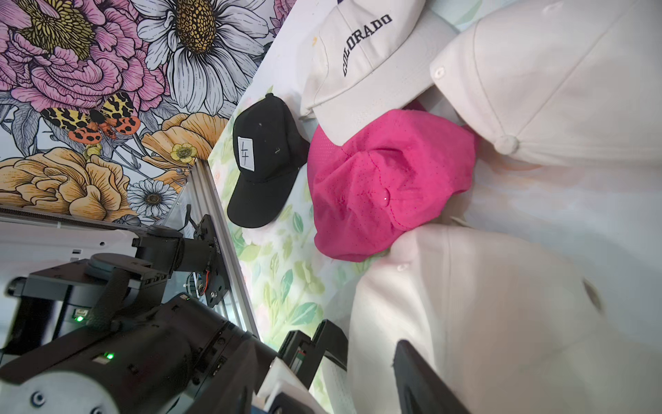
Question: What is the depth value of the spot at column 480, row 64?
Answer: 16.0cm

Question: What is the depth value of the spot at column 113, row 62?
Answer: 45.5cm

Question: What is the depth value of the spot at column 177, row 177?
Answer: 66.1cm

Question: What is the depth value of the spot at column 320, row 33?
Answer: 35.3cm

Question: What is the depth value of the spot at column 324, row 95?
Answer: 33.5cm

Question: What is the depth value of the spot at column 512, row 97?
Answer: 15.2cm

